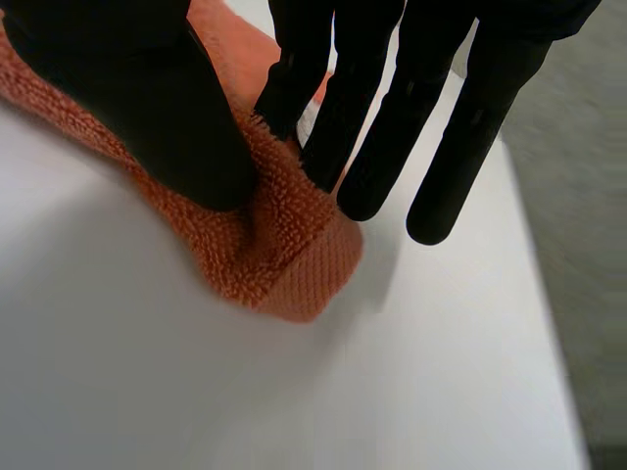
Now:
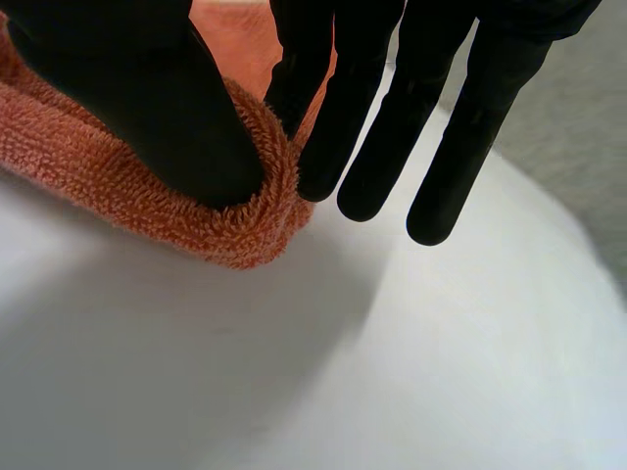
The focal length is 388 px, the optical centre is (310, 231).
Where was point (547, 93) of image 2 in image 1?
out of view
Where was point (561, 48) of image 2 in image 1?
out of view
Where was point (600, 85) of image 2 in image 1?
out of view
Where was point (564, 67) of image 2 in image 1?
out of view
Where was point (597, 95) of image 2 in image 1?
out of view
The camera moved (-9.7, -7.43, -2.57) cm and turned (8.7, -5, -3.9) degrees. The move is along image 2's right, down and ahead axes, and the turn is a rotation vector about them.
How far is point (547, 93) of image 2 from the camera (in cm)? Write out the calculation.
Match in image 1: out of view, so can't triangulate
Depth by eye ≈ 54.6 cm
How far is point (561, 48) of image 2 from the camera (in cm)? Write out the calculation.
Match in image 1: out of view, so can't triangulate
Depth by eye ≈ 51.8 cm
